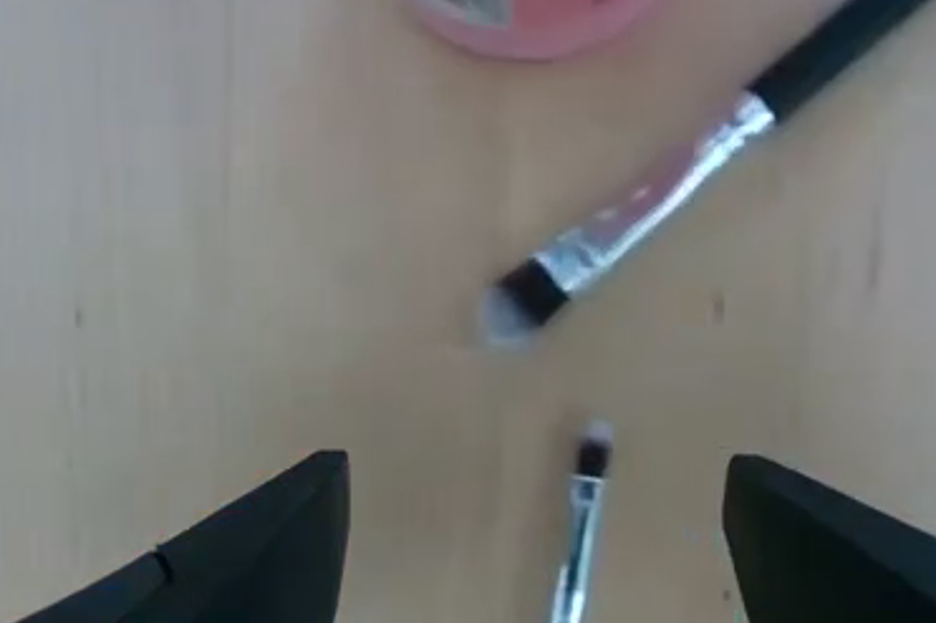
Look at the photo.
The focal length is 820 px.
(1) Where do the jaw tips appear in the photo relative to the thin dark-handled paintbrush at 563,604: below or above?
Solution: In the photo, the jaw tips are above the thin dark-handled paintbrush at 563,604.
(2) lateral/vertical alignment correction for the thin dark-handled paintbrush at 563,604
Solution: I'd say 6 millimetres to the right and 27 millimetres down.
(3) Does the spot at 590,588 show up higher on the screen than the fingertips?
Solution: No.
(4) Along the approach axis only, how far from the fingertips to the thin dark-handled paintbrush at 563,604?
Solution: About 11 millimetres.
